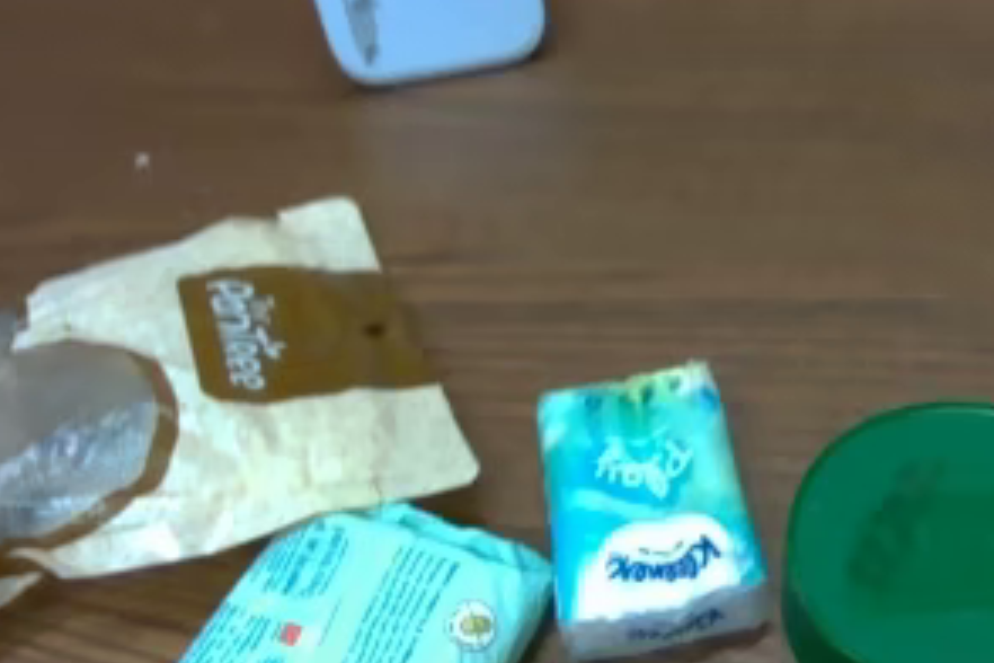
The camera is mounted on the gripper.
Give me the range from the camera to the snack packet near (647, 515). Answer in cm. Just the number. 27.7
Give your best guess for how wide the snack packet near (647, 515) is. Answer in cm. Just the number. 4.8
